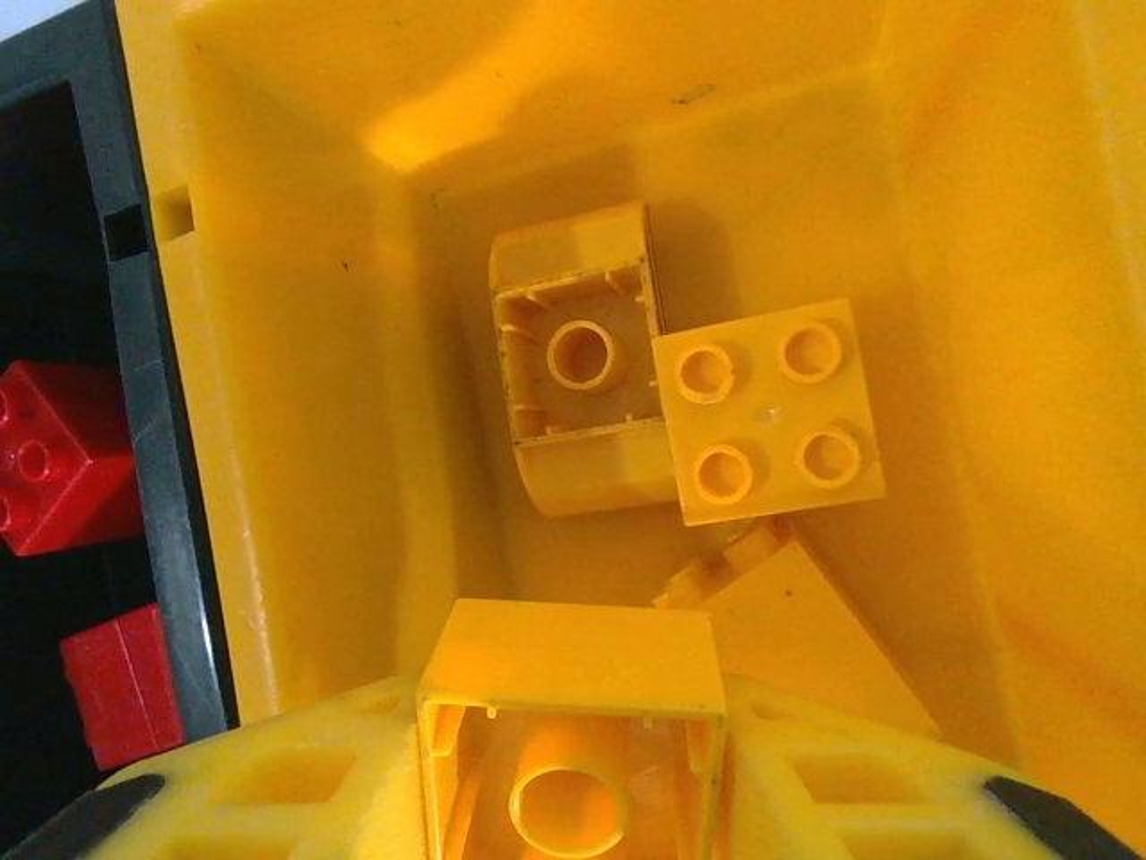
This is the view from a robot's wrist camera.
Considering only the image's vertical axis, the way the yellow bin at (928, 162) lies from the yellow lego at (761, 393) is up.
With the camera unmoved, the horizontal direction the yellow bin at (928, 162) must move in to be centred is left.
